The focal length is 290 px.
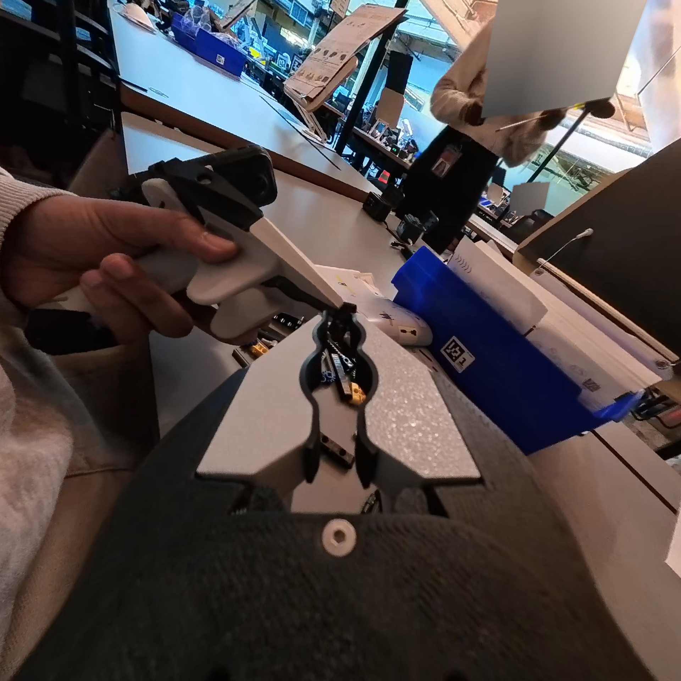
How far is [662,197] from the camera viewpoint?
40.9 cm

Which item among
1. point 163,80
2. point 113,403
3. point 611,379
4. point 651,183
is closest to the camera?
point 113,403

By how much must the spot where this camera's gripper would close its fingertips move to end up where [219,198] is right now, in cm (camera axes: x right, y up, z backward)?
(-6.5, 6.2, -0.2)

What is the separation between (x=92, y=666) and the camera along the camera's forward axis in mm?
37

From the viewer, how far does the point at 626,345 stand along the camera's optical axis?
0.36 m

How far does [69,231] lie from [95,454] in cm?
12.2

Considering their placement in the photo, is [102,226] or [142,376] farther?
[142,376]

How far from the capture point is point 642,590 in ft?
0.86

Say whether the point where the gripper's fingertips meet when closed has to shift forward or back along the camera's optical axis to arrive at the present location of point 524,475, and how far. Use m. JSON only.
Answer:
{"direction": "back", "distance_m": 0.088}

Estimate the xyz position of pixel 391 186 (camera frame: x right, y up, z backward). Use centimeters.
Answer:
(14.5, 43.9, -81.6)

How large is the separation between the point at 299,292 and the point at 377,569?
5.60 inches

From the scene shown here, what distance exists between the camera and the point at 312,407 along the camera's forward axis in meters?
0.08

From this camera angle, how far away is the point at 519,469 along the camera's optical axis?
2.57 inches

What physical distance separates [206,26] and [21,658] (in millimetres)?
2191

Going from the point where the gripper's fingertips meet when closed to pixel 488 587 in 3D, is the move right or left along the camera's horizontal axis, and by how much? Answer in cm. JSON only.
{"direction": "right", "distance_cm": 2.3}

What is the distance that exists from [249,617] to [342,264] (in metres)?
0.47

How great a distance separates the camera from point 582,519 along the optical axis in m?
0.30

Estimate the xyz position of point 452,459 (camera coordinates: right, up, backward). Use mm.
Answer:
(26, -28, -67)

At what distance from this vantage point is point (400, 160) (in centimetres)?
231.1

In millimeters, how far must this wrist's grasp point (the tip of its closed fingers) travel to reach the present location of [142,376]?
158

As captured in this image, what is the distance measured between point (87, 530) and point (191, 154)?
0.59 m

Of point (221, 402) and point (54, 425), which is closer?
point (221, 402)

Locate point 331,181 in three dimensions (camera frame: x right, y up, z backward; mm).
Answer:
(-26, 454, -817)

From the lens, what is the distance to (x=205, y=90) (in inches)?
33.29

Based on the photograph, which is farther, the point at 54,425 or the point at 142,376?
the point at 142,376

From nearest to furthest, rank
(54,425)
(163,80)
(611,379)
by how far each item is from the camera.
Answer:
(54,425) → (611,379) → (163,80)

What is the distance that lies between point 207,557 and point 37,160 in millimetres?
1187
